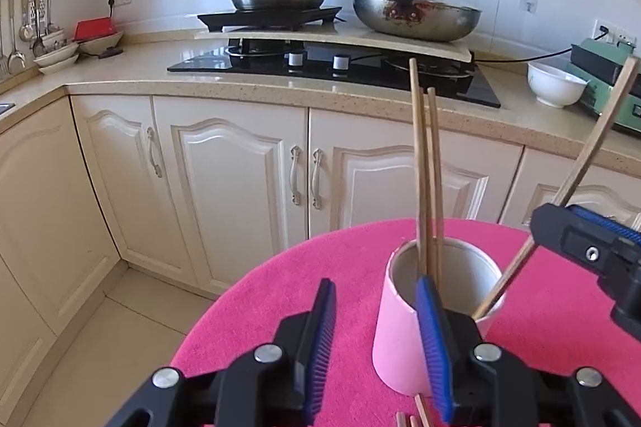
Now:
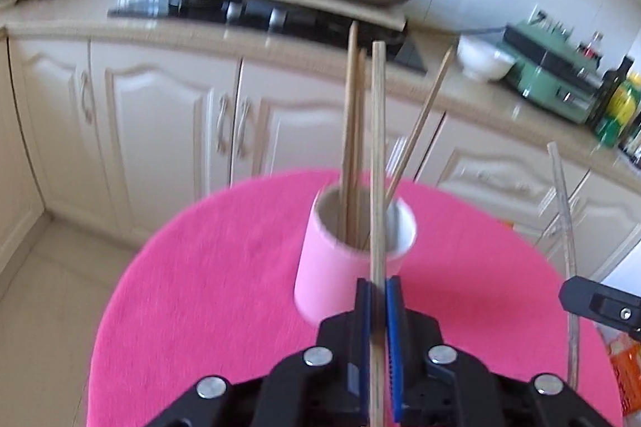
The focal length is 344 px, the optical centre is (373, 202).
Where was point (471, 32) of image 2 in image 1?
[538, 58]
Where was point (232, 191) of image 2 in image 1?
[304, 248]
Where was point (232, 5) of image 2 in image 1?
[293, 54]
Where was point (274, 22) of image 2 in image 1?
[337, 68]
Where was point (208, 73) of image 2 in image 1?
[276, 124]
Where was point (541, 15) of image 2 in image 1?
[603, 29]
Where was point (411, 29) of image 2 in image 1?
[478, 62]
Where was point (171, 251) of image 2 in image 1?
[239, 313]
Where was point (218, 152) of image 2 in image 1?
[294, 204]
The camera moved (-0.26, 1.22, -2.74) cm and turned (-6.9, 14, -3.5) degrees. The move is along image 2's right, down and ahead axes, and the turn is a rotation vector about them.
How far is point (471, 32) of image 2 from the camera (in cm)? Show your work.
In image 1: (538, 58)
Lens distortion: too large to triangulate
Depth ≈ 100.8 cm
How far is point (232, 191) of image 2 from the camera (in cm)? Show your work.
In image 1: (304, 248)
Lens distortion: too large to triangulate
Depth ≈ 37.0 cm
